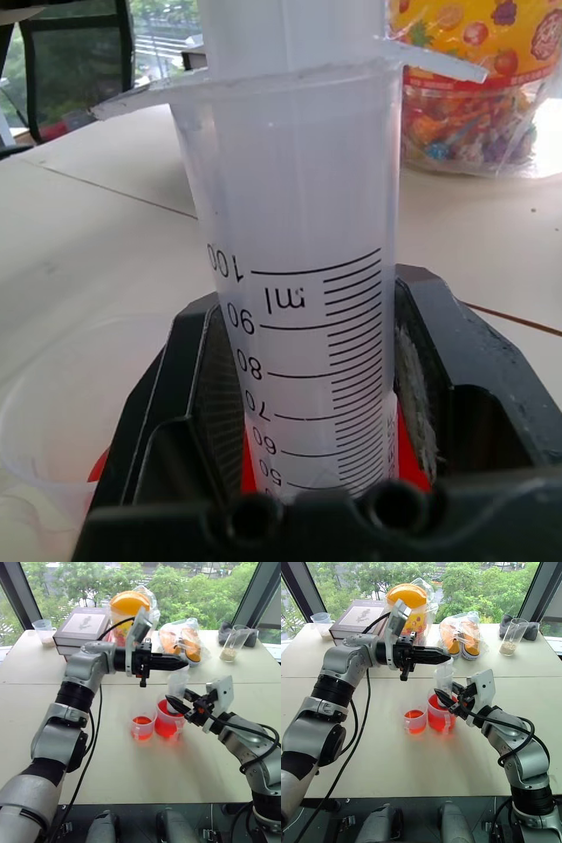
Point (355, 401) is how far from the camera? Tell me briefly.
The camera is separated from point (355, 401) by 85 mm.
Depth to the syringe at (299, 293), please. Tell me briefly.
The z-distance from the camera to the syringe at (299, 293) is 71 mm.
Work out how far point (343, 275) is from the camera's viewpoint. Tell me briefly.
In this image, the depth of point (343, 275) is roughly 71 mm.
is point (321, 485) nearer to camera compared to point (47, 315)
True or false?
true
